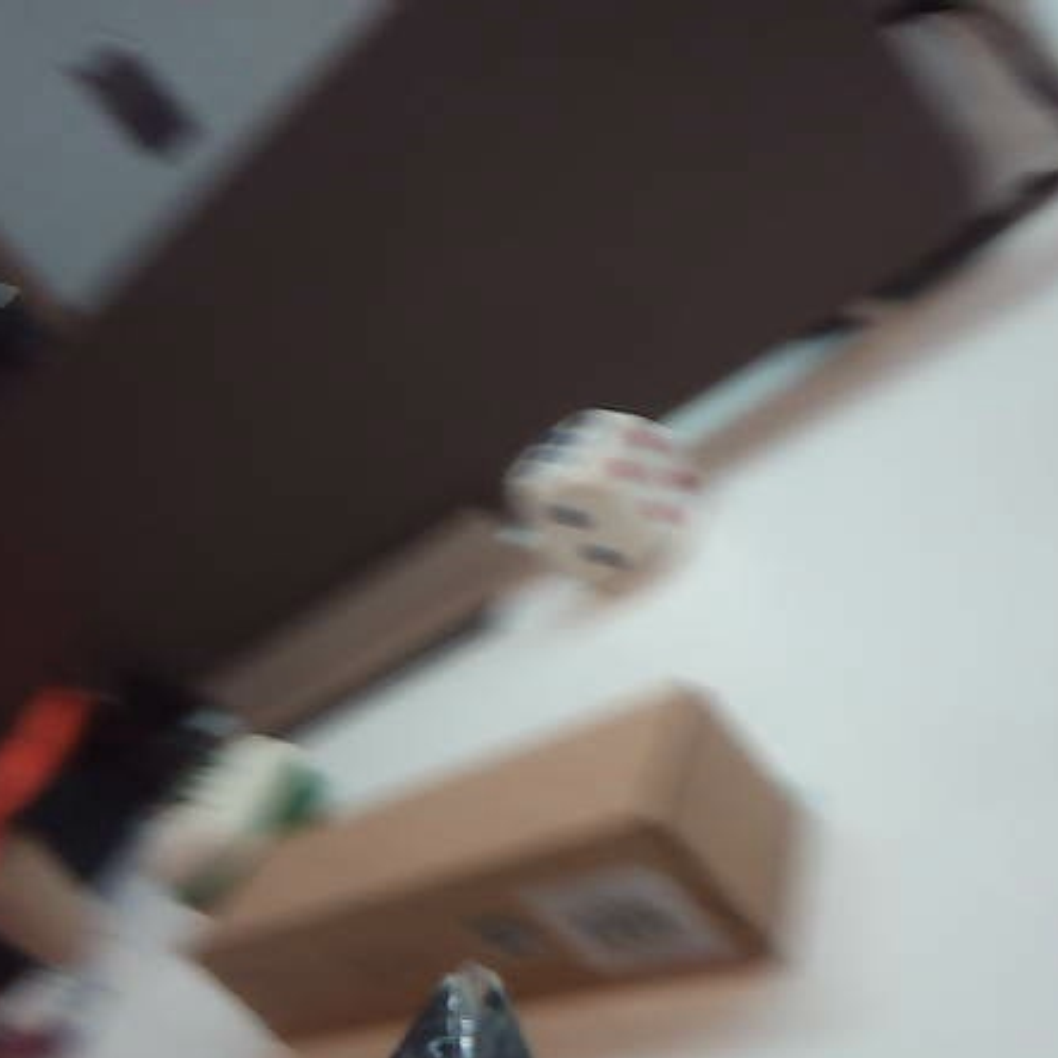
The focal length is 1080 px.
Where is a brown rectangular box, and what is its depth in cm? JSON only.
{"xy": [618, 851], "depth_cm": 34.2}
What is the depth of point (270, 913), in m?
0.453
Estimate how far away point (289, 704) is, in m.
0.964
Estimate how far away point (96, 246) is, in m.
2.036
